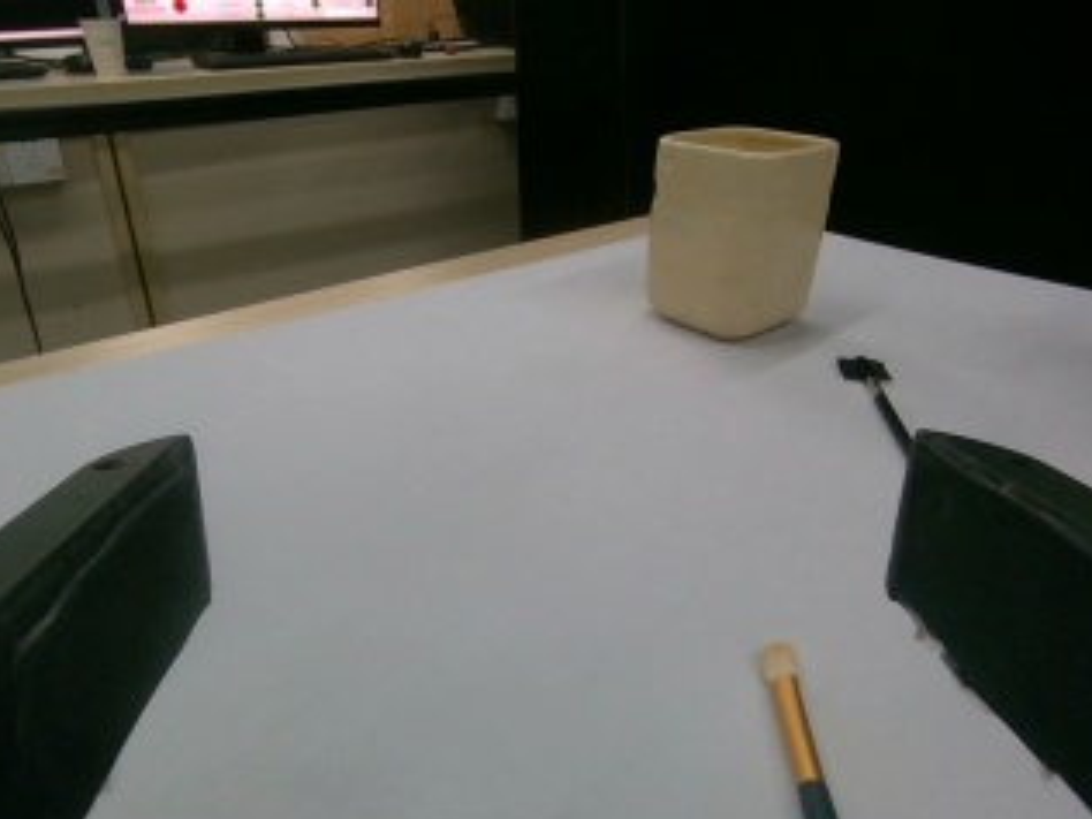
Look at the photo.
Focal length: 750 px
A grasp on the cream square cup requires a jaw opening of about 98 millimetres.
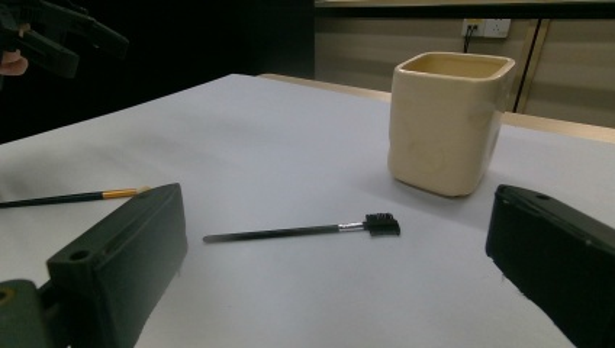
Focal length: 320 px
A grasp on the cup requires a jaw opening of about 86 millimetres.
